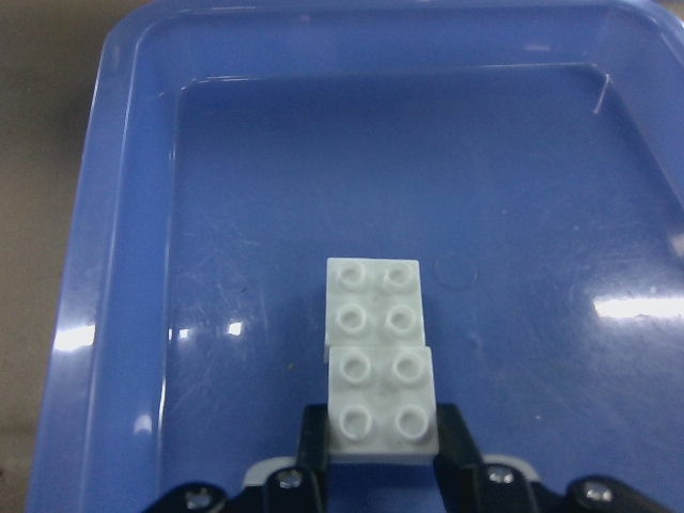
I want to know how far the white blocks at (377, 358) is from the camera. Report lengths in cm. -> 15.1
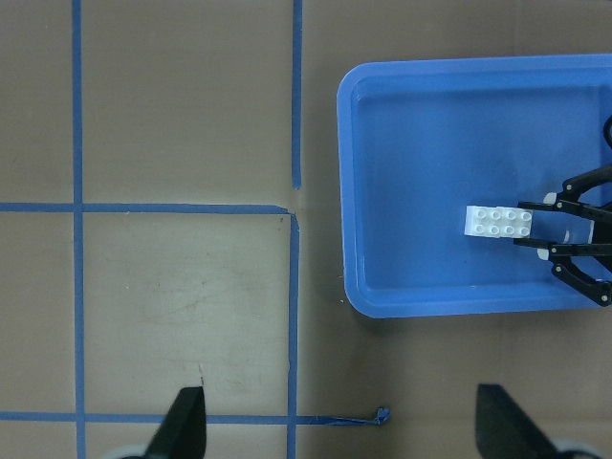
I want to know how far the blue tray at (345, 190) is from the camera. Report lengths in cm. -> 46.3
